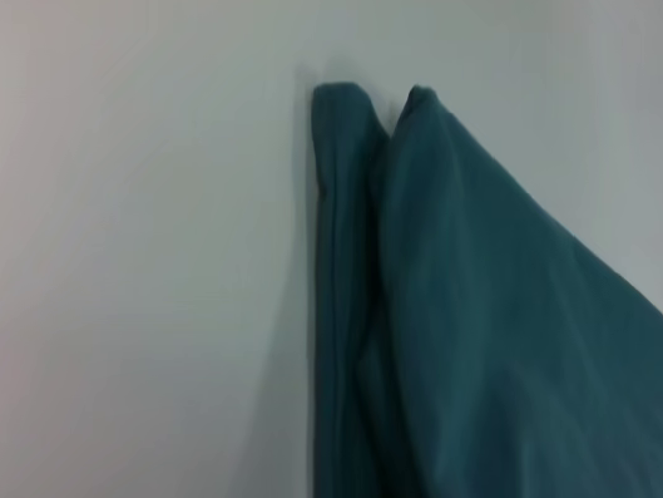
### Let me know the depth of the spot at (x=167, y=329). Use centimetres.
18.2 cm

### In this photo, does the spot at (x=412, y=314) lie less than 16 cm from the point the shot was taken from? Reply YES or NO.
NO

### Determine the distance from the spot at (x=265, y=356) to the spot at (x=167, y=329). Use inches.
1.3 in

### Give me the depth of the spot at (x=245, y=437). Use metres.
0.189 m

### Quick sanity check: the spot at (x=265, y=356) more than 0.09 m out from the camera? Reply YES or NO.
YES

